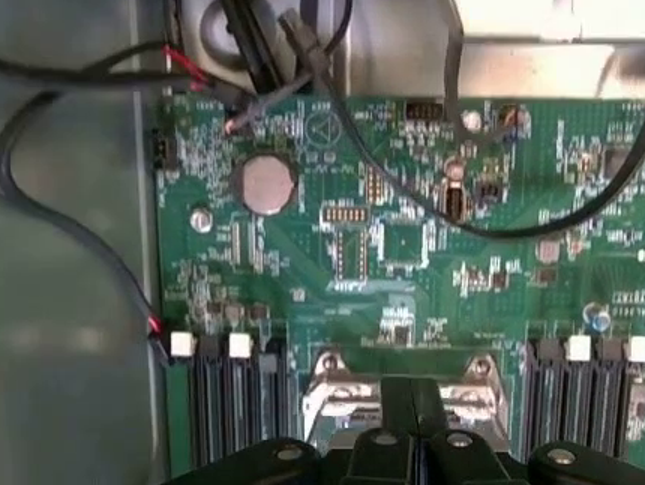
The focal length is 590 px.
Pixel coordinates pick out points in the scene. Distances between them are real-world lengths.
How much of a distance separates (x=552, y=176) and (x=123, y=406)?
0.166 m

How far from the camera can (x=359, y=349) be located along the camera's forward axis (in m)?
0.219

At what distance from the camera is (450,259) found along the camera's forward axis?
0.685 feet

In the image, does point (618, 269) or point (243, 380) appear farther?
point (243, 380)

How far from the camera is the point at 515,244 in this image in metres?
0.205

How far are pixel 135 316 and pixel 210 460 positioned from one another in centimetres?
6.7

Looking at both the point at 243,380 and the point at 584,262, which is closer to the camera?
the point at 584,262

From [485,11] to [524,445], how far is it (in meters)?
0.163

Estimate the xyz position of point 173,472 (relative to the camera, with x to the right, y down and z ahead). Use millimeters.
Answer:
(-58, 90, 238)

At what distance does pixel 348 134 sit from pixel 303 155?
0.024m

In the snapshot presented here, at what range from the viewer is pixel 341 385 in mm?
218

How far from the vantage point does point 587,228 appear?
20.1 centimetres

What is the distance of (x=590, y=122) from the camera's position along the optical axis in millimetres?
194

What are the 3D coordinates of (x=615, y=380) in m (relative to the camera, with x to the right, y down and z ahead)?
(0.105, 0.049, 0.204)

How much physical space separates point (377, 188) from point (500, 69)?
61 mm

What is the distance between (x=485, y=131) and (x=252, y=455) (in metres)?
0.139

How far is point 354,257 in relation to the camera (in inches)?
8.38

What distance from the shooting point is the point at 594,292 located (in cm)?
20.5

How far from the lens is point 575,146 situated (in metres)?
0.196

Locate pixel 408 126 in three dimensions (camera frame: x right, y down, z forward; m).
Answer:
(0.030, -0.040, 0.202)
